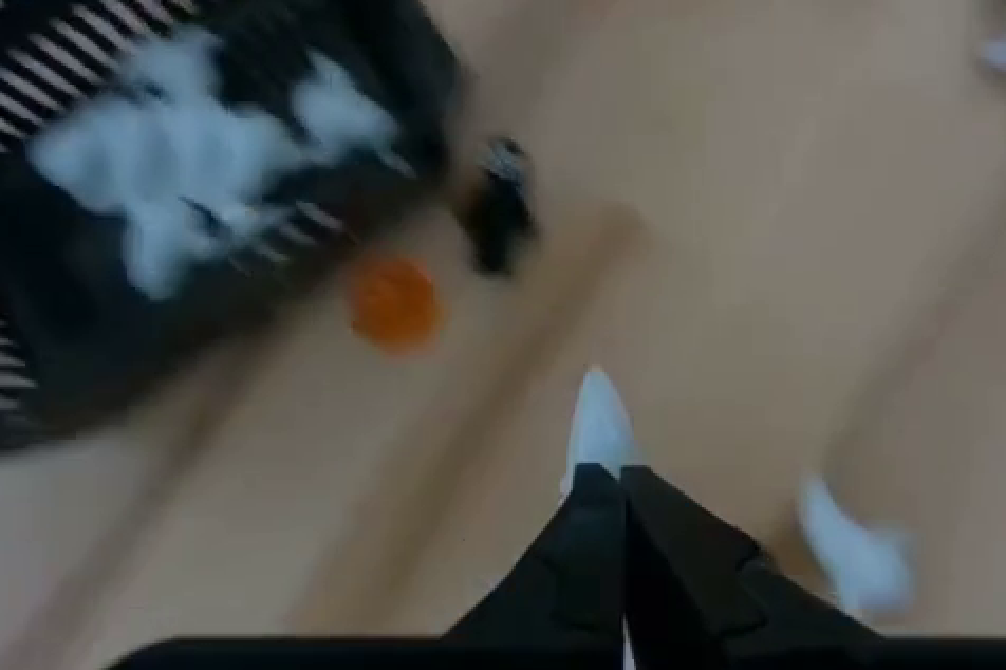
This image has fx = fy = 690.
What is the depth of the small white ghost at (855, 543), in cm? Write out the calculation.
Real span: about 1.8 cm
Edges: (820, 561), (884, 529)
Span in pixels = sqrt((884 - 820)^2 + (561 - 529)^2) = 72 px
Distance = focal length * real span / span in pixels = 690 * 1.8 / 72 = 17.2 cm
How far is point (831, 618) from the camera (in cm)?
6.2
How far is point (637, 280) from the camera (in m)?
0.179
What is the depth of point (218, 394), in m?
0.190
